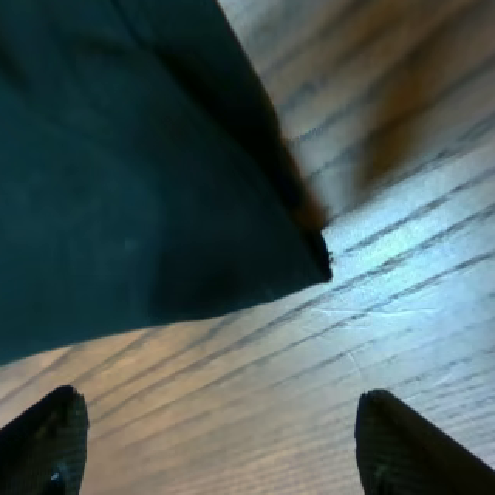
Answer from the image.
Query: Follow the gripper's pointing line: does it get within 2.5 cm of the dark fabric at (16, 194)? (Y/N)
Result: N
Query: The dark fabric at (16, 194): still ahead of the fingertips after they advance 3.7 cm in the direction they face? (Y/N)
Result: Y
